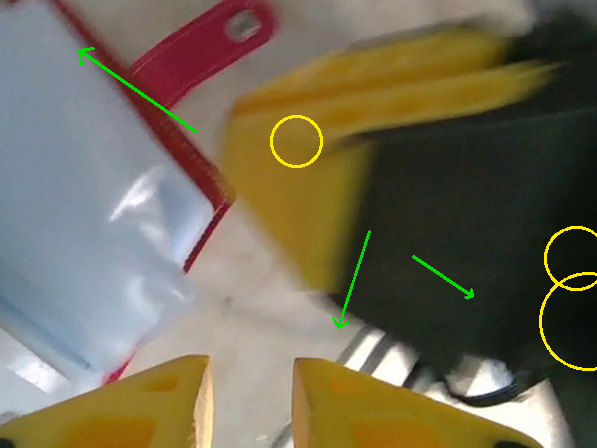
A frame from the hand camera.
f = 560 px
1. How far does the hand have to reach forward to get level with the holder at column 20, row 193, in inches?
2.7 inches
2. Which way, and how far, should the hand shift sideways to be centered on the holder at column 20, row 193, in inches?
2.6 inches left
